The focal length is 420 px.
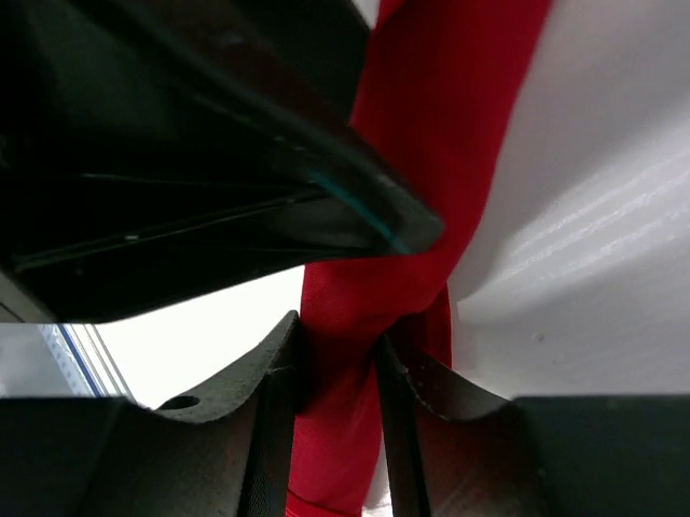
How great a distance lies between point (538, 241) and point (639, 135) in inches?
1.26

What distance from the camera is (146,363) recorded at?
291mm

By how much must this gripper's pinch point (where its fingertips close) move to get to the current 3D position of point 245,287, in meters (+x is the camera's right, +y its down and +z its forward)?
(-0.042, -0.007, 0.044)

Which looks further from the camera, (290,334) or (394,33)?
(290,334)

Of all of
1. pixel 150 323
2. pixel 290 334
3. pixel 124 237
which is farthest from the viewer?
pixel 150 323

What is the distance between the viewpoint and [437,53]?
0.092 meters

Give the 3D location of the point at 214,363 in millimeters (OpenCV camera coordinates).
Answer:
(-70, 58, 233)

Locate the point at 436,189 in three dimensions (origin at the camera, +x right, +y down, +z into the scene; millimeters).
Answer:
(22, -16, 102)

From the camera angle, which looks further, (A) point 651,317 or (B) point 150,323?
(B) point 150,323

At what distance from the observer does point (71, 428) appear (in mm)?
33

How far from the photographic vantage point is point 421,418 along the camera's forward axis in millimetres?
67

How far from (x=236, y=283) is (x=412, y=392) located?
1.62 inches

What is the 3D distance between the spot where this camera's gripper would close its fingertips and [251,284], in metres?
0.057

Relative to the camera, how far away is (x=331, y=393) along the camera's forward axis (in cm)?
13.5

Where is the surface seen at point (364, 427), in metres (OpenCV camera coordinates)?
(0.008, 0.059, 0.147)

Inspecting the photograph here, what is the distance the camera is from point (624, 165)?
0.093 m

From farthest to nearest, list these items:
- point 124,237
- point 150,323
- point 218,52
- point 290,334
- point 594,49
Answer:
point 150,323
point 290,334
point 594,49
point 124,237
point 218,52

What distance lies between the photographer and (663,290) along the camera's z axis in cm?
9.6

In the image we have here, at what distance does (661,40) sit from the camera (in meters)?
0.083

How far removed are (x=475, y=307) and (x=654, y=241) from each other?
48 millimetres

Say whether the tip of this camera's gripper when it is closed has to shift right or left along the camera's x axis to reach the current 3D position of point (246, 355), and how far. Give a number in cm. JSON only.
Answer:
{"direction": "left", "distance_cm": 2.2}

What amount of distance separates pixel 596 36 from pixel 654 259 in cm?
5.0

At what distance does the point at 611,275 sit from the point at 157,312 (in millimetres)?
241

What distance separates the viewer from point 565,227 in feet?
0.342

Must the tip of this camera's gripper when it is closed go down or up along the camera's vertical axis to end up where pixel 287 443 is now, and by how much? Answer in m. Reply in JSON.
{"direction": "down", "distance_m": 0.028}

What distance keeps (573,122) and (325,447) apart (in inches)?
4.80
